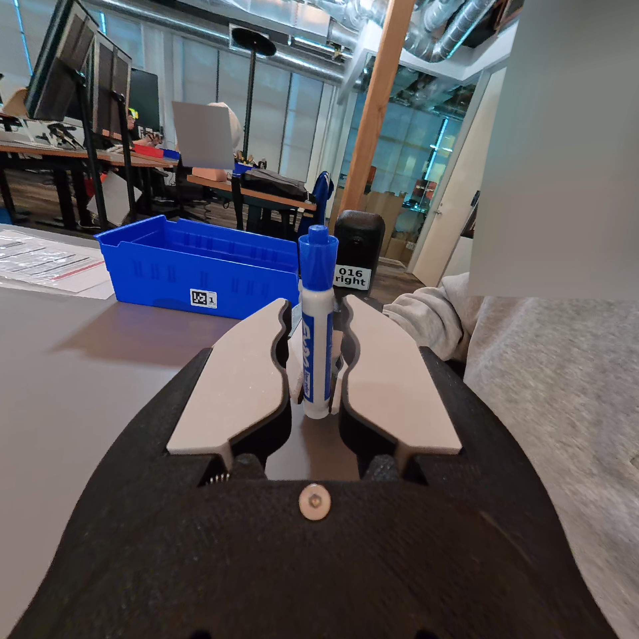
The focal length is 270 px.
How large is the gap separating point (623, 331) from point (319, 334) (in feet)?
0.80

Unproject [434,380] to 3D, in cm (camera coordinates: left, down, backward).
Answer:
(-3.5, 1.8, -8.1)

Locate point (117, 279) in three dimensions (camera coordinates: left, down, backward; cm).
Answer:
(30.1, -5.9, -40.0)

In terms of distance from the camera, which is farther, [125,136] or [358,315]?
[125,136]

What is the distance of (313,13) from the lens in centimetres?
384.5

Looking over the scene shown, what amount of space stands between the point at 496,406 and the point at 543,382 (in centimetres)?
4.9

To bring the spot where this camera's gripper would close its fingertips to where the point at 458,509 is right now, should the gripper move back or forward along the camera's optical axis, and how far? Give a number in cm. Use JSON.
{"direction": "back", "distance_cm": 9.5}

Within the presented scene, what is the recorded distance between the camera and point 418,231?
4.46 metres

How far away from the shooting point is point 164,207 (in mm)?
3966

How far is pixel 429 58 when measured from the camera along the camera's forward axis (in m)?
3.16

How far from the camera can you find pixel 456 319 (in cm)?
38.5

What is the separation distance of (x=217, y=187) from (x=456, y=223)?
2.77 metres

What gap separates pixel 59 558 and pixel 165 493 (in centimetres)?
1.8

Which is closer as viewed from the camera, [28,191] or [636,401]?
[636,401]

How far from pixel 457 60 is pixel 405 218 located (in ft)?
6.54

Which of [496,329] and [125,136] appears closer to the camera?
[496,329]

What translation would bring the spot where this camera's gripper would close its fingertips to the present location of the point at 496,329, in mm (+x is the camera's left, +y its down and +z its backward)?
(-209, 22, -170)

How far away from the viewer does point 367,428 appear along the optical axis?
2.67 inches

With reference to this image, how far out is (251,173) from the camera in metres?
1.57

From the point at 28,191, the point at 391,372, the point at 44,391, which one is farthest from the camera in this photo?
the point at 28,191

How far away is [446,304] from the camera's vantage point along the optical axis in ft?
1.29

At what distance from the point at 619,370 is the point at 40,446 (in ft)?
1.50

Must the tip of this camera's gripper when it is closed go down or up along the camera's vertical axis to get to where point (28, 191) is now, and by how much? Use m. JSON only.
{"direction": "up", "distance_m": 1.597}

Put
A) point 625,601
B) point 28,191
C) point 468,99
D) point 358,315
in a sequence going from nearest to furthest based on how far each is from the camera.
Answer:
1. point 358,315
2. point 625,601
3. point 28,191
4. point 468,99

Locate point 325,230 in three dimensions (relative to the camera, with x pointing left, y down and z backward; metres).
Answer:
(-0.003, -0.038, -0.116)

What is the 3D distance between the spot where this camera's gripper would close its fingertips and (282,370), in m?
0.07

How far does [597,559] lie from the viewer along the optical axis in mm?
178
